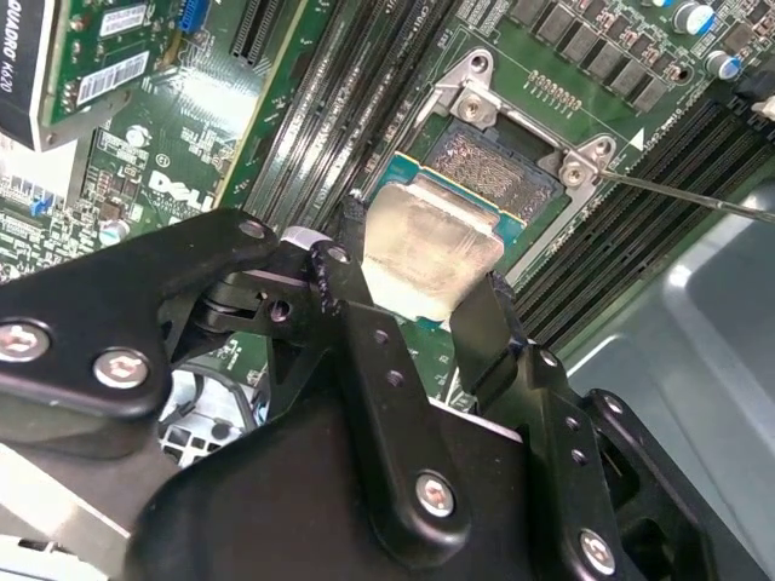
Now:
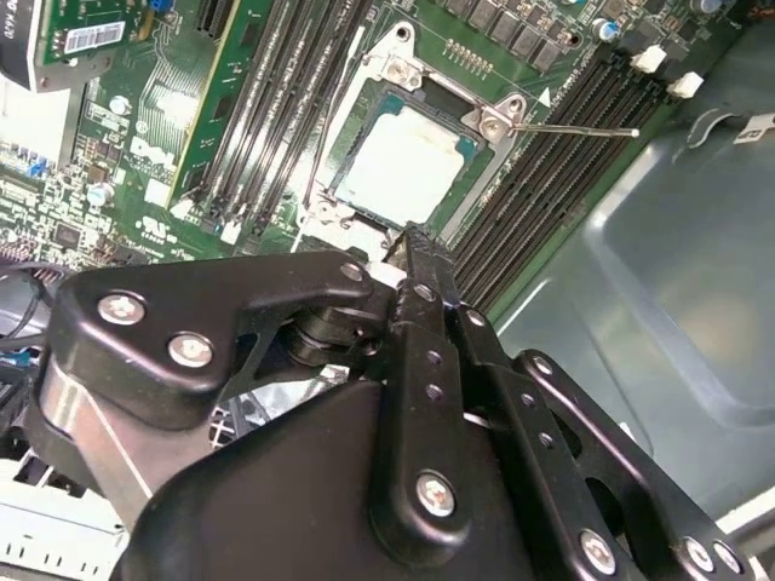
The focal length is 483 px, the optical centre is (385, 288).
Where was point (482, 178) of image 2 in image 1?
[554, 226]
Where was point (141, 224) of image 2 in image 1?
hidden
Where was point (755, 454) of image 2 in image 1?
out of view
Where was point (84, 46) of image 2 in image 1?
[100, 91]
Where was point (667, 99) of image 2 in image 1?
out of view
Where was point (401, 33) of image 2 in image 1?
[476, 62]
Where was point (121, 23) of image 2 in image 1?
[145, 54]
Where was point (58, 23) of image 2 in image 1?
[70, 73]
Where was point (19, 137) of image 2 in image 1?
[22, 171]
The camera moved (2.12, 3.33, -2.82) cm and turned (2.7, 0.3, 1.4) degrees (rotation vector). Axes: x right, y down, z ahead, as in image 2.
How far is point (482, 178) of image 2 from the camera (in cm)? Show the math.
Match in image 1: (554, 226)
Lens distortion: small
Corrected for the turn = (554, 226) rotated by (-2.7, -0.3, -1.4) degrees = (549, 245)
Parallax in x = 549 − 482 = 67 px
Pixels from centre = 549 − 385 = 164 px
Depth = (focal length × move right − pixels from centre × move ahead) / parallax = (483 × 2.12 − 164 × (-2.82)) / 67 = (1023.96 − (-462.48)) / 67 = 1486.44 / 67 = 22.2 cm
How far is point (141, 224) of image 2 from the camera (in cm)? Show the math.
Match in image 1: hidden, so can't triangulate
Depth ≈ 23.7 cm
